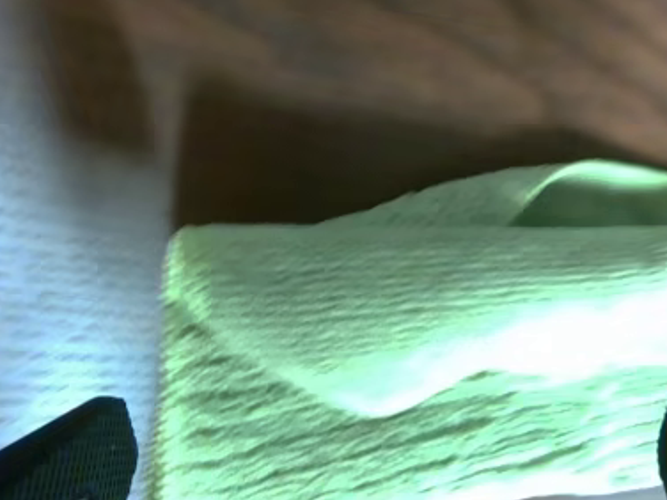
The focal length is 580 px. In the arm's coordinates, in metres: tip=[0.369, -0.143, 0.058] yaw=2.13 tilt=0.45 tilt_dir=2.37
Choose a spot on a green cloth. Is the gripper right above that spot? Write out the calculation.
Green cloth: at (435, 348)
Going straight down, the gripper lands at: (321, 334)
Gap right in the image ≈ 0.027 m
Gap up in the image ≈ -0.010 m
Image right, in the arm's axes = (cos(yaw), sin(yaw)) = (cos(2.13), sin(2.13)) = (-0.531, 0.848)
Image up, in the arm's axes = (-sin(yaw), cos(yaw)) = (-0.848, -0.531)
Move = gap right × image right + gap up × image up = 0.027 × (-0.531, 0.848) + (-0.010) × (-0.848, -0.531) = (-0.006, 0.028) m
Target = tip + move = (0.369, -0.143) + (-0.006, 0.028) = (0.363, -0.115) m
Length of the move = √((-0.006)² + 0.028²) = 0.029 m
Lined up (within 0.02 m)? 0.029 ≥ 0.02, so no
